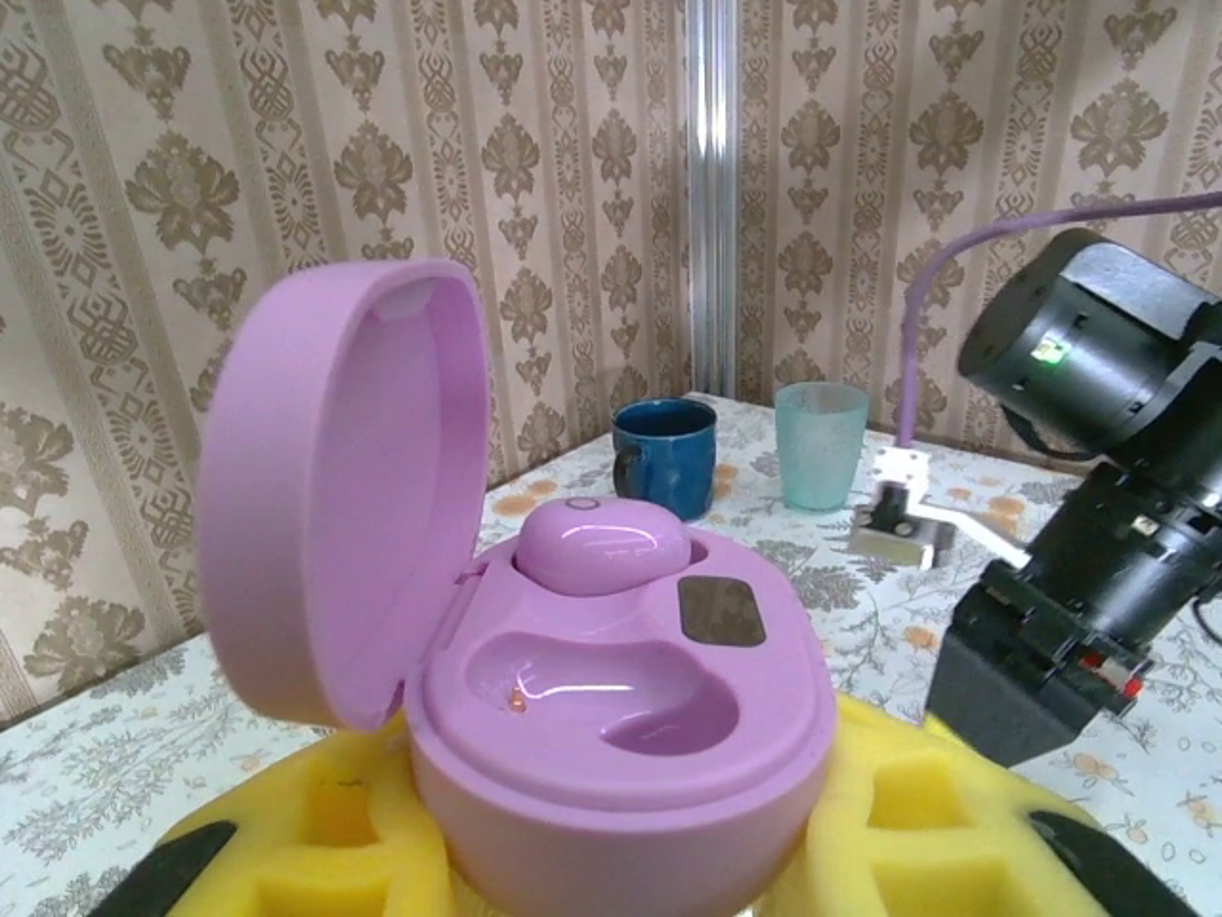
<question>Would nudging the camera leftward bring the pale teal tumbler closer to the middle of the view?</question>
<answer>no</answer>
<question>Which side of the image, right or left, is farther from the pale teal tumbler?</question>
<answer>left</answer>
